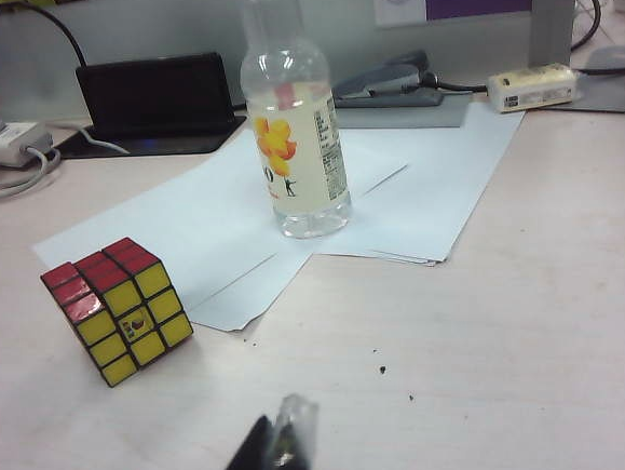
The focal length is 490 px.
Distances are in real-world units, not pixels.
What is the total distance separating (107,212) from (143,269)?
24.1cm

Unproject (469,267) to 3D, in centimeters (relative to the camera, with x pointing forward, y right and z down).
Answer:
(33.2, 10.6, 2.2)

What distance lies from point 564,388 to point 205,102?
561mm

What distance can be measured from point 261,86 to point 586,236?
244 millimetres

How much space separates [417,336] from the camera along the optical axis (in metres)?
0.29

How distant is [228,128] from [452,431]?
0.50 metres

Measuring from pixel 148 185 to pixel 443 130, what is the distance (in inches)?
12.65

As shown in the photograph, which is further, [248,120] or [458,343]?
[248,120]

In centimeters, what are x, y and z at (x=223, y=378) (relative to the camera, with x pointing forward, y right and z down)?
(28.9, -5.2, 8.4)

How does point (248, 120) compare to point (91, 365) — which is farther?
point (248, 120)

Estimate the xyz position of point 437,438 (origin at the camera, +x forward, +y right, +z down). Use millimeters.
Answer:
(235, 60, 97)

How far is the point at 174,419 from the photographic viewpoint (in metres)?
0.27

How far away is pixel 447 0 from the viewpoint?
0.55 metres

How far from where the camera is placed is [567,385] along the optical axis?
0.24 metres

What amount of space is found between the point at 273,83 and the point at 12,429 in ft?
0.86

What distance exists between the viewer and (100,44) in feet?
2.33

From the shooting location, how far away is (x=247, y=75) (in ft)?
1.09

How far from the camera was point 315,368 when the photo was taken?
0.28 meters

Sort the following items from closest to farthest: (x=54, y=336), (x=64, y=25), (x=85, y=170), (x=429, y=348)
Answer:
(x=429, y=348) → (x=54, y=336) → (x=85, y=170) → (x=64, y=25)

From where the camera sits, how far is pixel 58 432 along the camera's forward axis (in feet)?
0.92

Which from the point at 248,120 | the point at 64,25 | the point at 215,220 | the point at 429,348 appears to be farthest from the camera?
the point at 64,25

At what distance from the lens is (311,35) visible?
2.043 feet

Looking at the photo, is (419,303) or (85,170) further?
(85,170)
